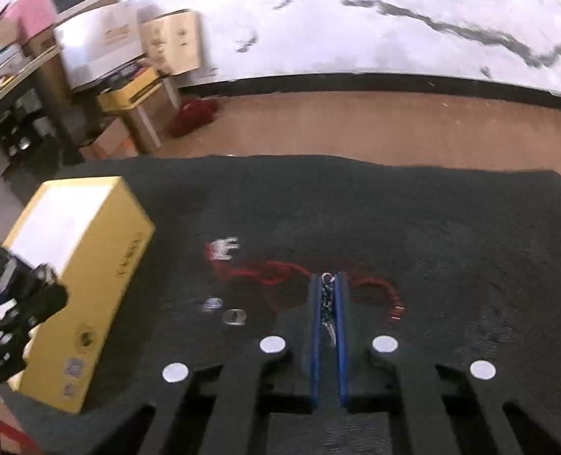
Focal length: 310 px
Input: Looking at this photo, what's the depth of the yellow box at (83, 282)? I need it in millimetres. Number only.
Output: 324
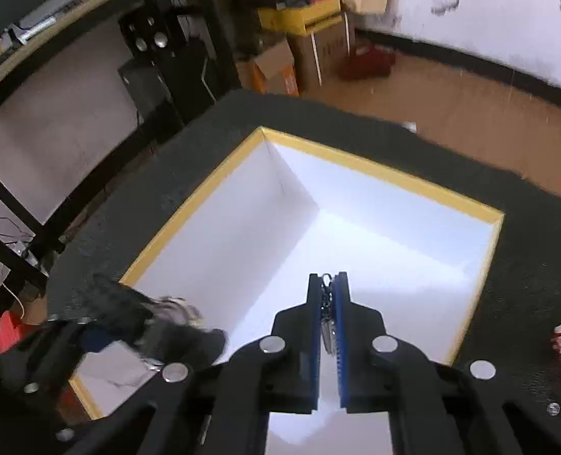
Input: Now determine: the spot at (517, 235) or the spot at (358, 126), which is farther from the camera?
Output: spot at (358, 126)
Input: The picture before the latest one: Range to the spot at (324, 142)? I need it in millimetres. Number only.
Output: 1243
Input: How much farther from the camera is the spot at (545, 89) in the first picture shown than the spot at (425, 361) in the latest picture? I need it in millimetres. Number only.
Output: 959
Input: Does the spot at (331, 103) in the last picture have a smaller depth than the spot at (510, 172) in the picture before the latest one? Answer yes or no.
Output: no
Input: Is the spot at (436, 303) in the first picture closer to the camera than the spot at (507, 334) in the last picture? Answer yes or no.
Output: no
